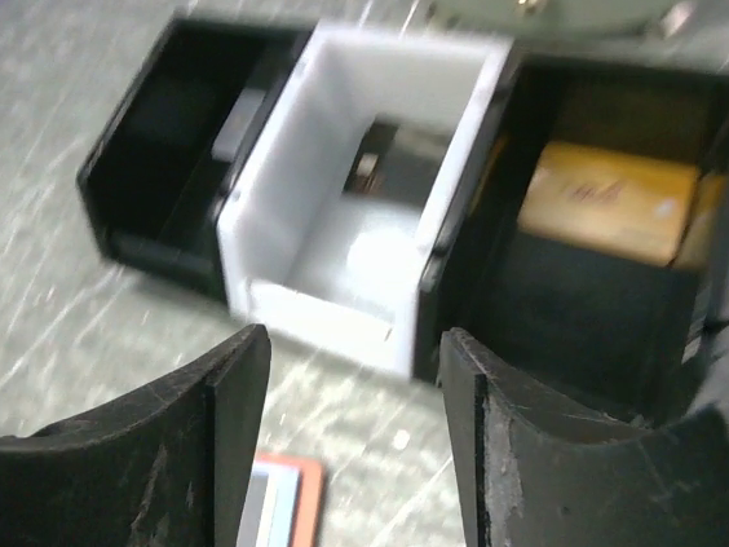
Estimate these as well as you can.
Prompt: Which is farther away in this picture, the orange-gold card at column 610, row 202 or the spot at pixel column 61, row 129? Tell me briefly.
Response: The spot at pixel column 61, row 129 is farther.

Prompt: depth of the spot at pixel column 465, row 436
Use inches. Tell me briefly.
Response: Looks like 4.4 in.

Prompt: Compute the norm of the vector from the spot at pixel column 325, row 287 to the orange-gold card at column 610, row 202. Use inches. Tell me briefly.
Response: That's roughly 7.1 in.

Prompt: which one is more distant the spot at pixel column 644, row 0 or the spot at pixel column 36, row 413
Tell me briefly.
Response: The spot at pixel column 36, row 413 sits farther back.

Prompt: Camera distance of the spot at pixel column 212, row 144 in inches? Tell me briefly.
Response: 15.9 in or so.

